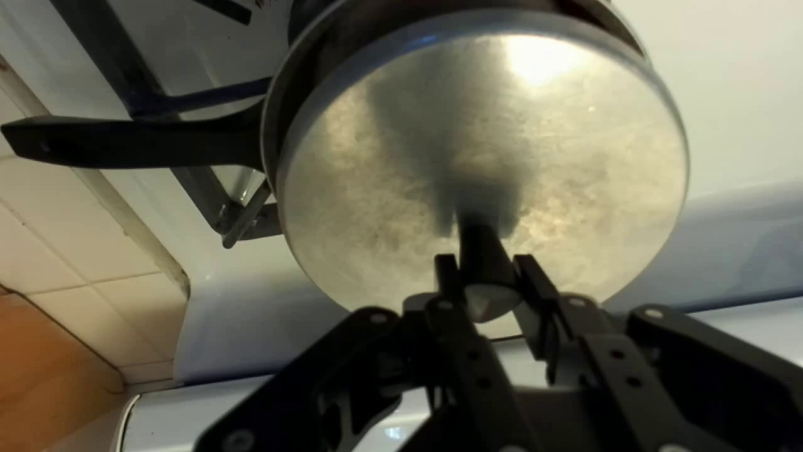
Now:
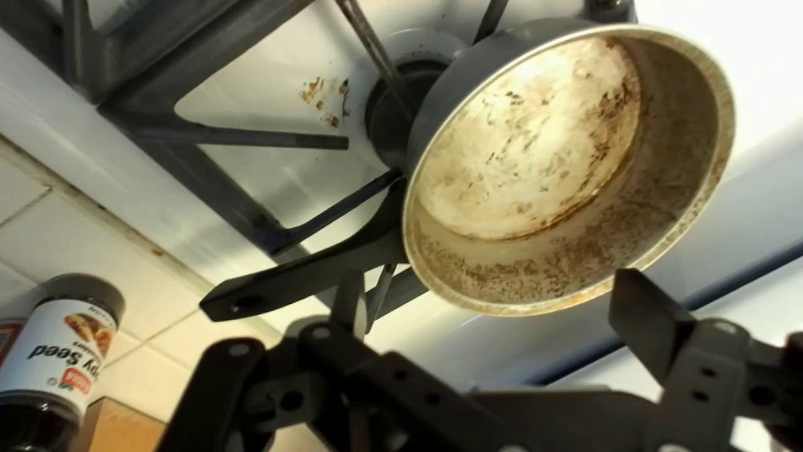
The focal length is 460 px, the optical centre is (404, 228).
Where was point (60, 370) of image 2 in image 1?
out of view
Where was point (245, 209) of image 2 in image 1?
[121, 56]
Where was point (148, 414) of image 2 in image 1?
out of view
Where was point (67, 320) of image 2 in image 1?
out of view
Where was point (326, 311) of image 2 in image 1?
[195, 211]
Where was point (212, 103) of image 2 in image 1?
out of view
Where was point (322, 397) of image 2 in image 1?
on the gripper
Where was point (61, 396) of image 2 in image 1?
out of view
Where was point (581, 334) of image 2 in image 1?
hidden
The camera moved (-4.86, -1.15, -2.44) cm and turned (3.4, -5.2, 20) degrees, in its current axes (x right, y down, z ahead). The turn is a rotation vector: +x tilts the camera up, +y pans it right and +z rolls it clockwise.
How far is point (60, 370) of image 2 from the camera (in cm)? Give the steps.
Match in image 1: out of view, so can't triangulate
Estimated depth: about 23.0 cm
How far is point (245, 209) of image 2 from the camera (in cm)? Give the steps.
Match in image 1: (121, 56)
Lens distortion: small
Corrected for the turn = (121, 56) rotated by (-3.4, 5.2, -20) degrees = (145, 186)
Parallax in x = 145 - 245 = -100 px
Pixels from centre = 145 - 404 = -259 px
Depth = (focal length * move right - pixels from centre * move ahead) / parallax = (460 * (-4.86) - (-259) * (-2.44)) / (-100) = (-2235.6 - 631.96) / (-100) = -2867.56 / (-100) = 28.7 cm
